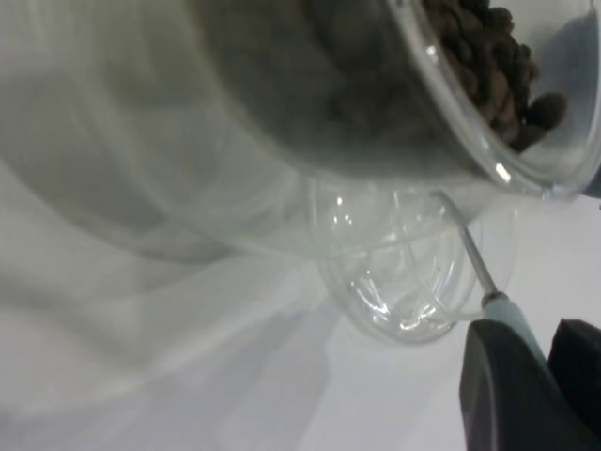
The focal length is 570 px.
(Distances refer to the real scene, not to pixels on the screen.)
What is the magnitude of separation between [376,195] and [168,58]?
0.083 metres

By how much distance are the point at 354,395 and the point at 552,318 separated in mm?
158

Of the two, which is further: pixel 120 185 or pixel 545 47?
pixel 545 47

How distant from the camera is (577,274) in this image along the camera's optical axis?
0.323 meters

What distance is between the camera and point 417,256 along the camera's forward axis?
0.210 metres

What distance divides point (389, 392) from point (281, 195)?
0.080m

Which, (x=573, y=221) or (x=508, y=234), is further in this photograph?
(x=573, y=221)

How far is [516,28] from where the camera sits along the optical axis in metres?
0.284

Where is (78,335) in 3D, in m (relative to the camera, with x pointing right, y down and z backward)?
(-0.047, 0.022, -0.120)

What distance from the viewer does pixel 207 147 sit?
0.477ft

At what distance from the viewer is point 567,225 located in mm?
318

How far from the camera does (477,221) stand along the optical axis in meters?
0.246

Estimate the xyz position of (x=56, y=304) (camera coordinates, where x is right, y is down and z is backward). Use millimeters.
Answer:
(-51, 15, -118)

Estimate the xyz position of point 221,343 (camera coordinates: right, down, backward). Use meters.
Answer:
(-0.022, 0.028, -0.146)

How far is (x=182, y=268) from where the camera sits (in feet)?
0.456

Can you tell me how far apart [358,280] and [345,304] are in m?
0.010

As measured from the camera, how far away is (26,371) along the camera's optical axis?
0.113 meters

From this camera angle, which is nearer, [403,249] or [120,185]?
[120,185]

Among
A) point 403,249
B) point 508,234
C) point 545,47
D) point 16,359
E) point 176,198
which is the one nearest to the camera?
point 16,359

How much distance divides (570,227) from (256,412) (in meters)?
0.237

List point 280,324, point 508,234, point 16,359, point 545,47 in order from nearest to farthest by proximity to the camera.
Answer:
point 16,359, point 280,324, point 508,234, point 545,47

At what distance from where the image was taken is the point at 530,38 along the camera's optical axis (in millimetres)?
293

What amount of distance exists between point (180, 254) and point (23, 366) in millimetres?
42
